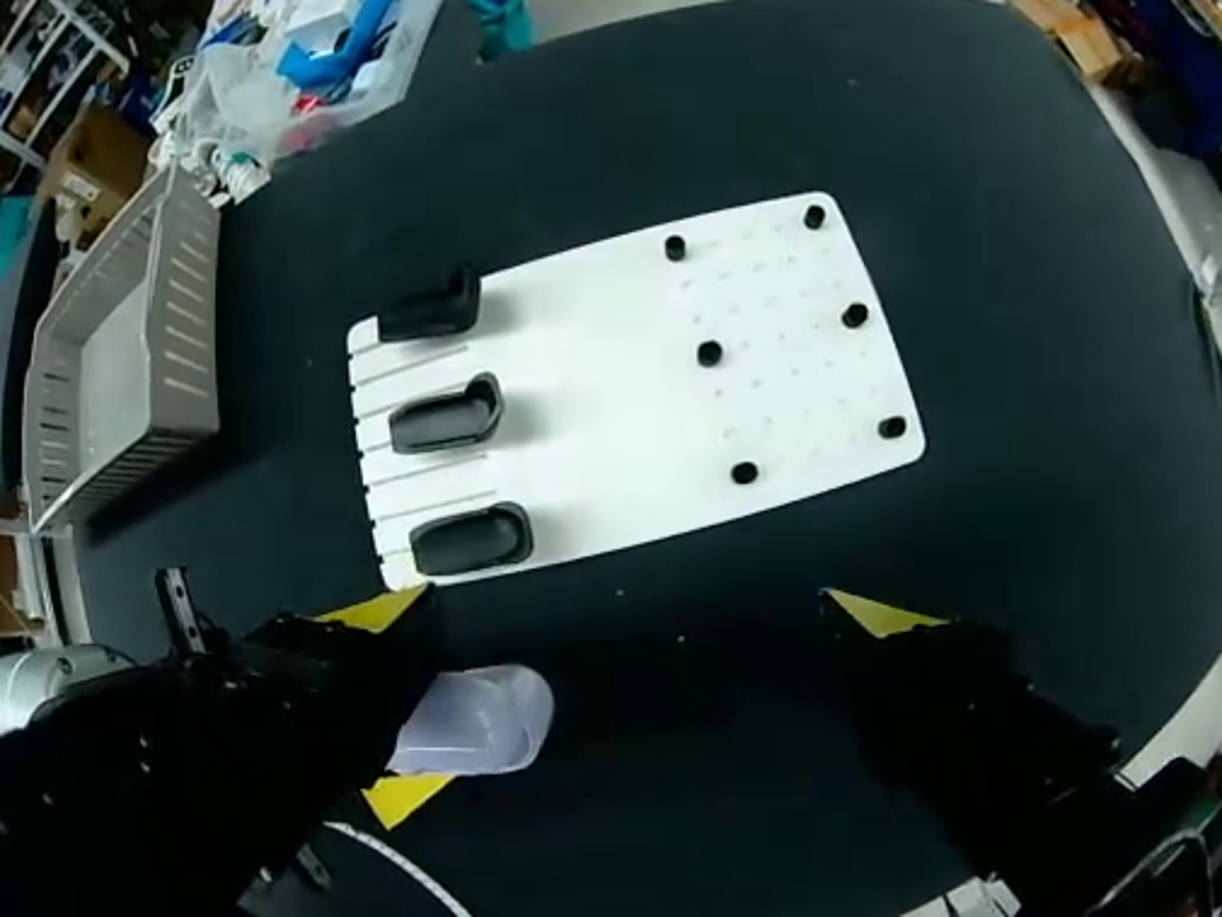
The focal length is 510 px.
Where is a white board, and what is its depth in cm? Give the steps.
Position in the image: (644, 371)
Edges: (586, 246), (662, 539)
Span in the image = sqrt((662 - 586)^2 + (539 - 246)^2) = 303 px
Actual span: about 16.0 cm
Distance = focal length * actual span / span in the image = 510 * 16.0 / 303 = 26.9 cm
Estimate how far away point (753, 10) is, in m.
0.306
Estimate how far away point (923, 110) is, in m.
0.277
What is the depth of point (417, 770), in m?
0.101
